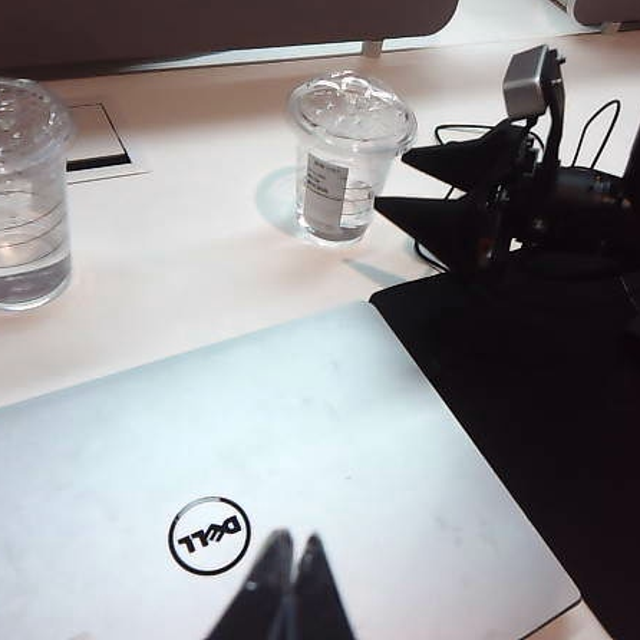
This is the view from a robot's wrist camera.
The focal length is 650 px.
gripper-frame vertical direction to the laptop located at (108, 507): down
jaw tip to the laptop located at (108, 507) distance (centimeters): 27.6
